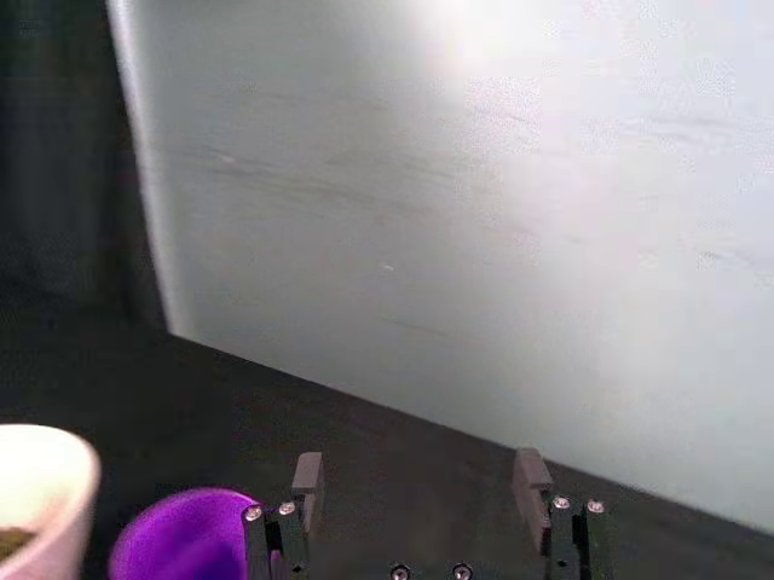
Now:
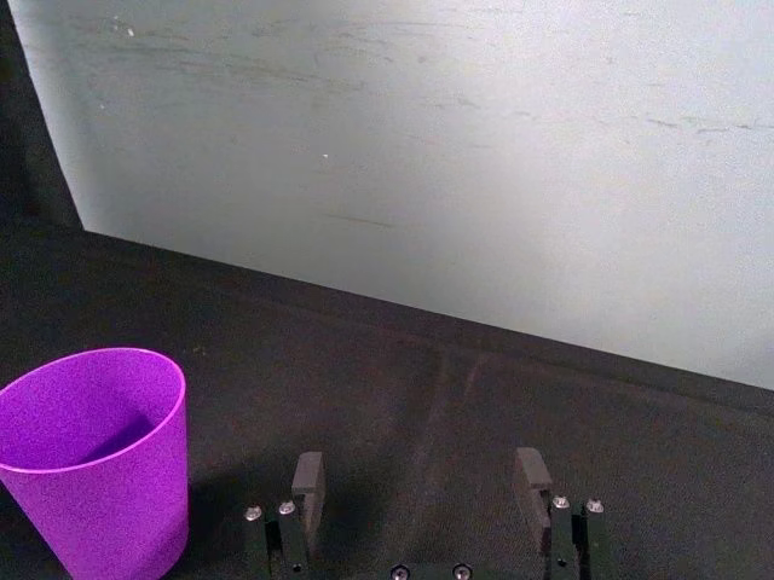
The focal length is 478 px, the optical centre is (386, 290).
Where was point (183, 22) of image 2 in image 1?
[270, 152]
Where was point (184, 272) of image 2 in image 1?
[256, 386]
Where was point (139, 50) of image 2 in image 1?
[232, 173]
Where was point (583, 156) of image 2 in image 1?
[634, 281]
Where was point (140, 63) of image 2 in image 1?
[232, 183]
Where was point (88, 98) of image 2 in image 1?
[185, 209]
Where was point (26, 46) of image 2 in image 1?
[140, 167]
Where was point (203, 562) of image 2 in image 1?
out of view
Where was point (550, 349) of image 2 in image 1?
[596, 491]
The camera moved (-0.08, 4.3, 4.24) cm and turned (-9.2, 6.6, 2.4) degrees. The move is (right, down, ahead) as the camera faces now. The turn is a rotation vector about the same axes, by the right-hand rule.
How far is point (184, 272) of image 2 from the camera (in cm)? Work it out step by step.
Same point in image 1: (256, 386)
Lens distortion: small
Without the rotation = (256, 386) rotated by (9.2, -6.6, -2.4) degrees = (201, 317)
Disparity in y = 317 - 272 = 45 px
Pixels from centre = 317 - 290 = 27 px
Depth = (focal length * move down - pixels from centre * move ahead) / disparity = (478 * 4.3 - 27 * 4.24) / 45 = (2055.4 - 114.48) / 45 = 1940.92 / 45 = 43.1 cm
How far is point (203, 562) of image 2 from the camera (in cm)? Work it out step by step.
Same point in image 1: out of view, so can't triangulate
Depth by eye: about 21.9 cm
